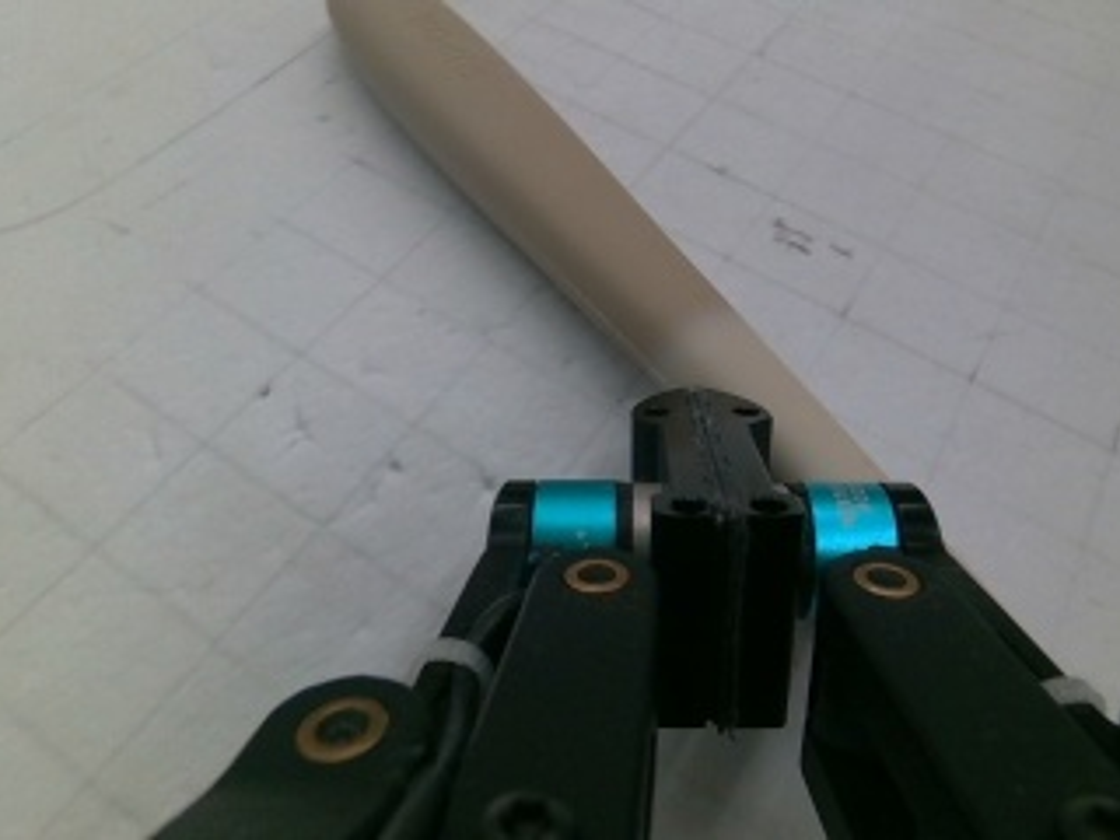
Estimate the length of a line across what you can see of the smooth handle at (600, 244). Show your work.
Physical size ≈ 1.8 cm
Opposite edges: (559, 285), (639, 206)
Size in pixels = √((639 − 559)² + (285 − 206)²) = 112 px
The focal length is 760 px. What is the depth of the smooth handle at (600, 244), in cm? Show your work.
Distance from the camera = focal length × physical size / size in pixels = 760 × 1.8 / 112 = 12.2 cm
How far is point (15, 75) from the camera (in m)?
0.153
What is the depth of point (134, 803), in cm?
8.8
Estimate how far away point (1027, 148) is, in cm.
15.9
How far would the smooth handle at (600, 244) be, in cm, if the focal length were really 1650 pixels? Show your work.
Distance from the camera = focal length × physical size / size in pixels = 1650 × 1.8 / 112 = 26.5 cm
